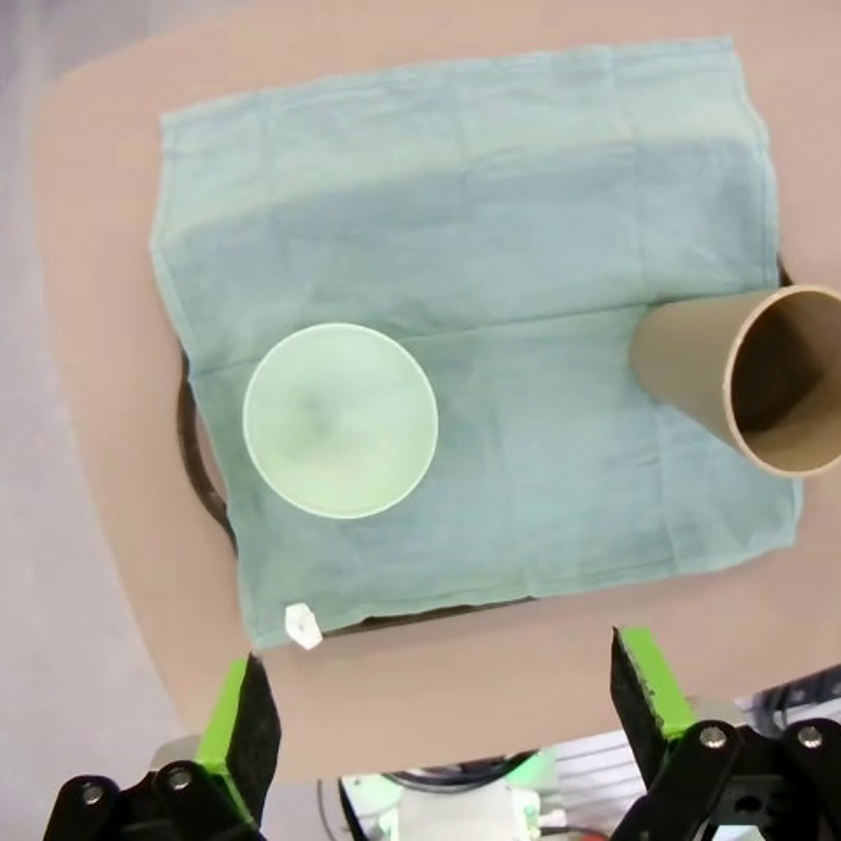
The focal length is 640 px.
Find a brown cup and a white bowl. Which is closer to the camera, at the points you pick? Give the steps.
Brown cup: pixel (773, 368), depth ≈ 36.0 cm
White bowl: pixel (340, 421), depth ≈ 40.0 cm
Compare the depths: 36.0 < 40.0
Closer: brown cup
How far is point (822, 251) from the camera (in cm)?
41.5
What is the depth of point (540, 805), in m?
0.66
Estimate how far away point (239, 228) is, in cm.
36.1
